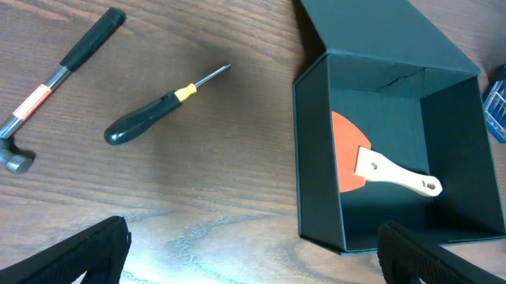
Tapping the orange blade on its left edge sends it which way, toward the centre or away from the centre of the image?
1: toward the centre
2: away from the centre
2

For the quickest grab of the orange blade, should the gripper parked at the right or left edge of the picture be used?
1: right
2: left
1

